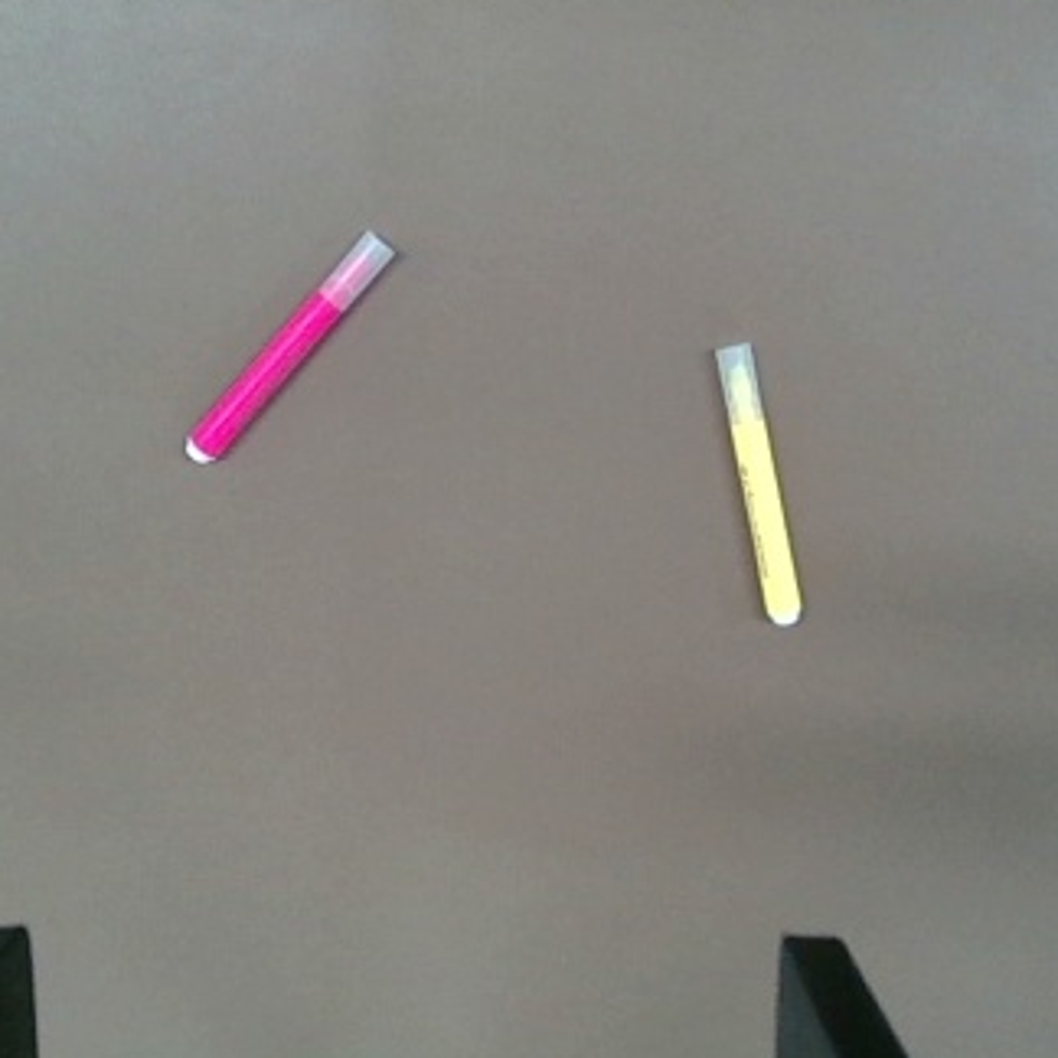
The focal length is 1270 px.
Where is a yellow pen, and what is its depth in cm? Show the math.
Position in the image: (762, 481)
Opposite edges: (732, 343), (786, 626)
Size in pixels = √((786 - 732)² + (626 - 343)²) = 288 px
Real size ≈ 13.5 cm
Distance = focal length · real size / size in pixels = 1270 · 13.5 / 288 = 59.5 cm
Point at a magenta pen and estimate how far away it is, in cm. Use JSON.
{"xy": [285, 347], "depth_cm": 57.4}
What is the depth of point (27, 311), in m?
0.584
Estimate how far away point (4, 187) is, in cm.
57.2
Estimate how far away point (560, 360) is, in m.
0.578
